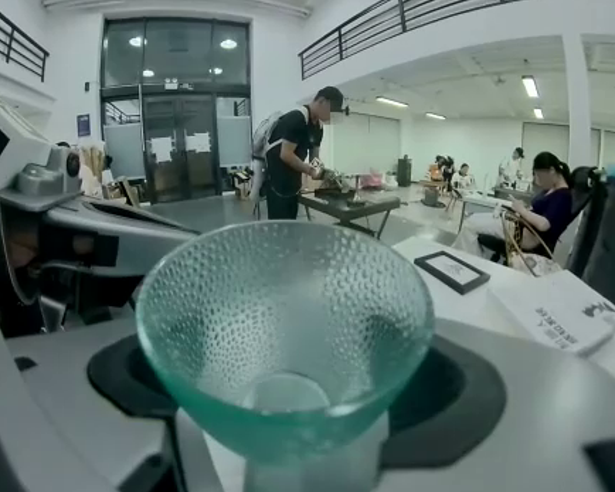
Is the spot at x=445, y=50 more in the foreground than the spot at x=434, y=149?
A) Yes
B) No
A)
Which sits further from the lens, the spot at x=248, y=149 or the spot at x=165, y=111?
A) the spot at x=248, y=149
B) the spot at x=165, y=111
A)
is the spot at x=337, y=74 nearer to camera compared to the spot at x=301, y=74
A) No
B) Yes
B)
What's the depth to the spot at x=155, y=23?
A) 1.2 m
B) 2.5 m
B)
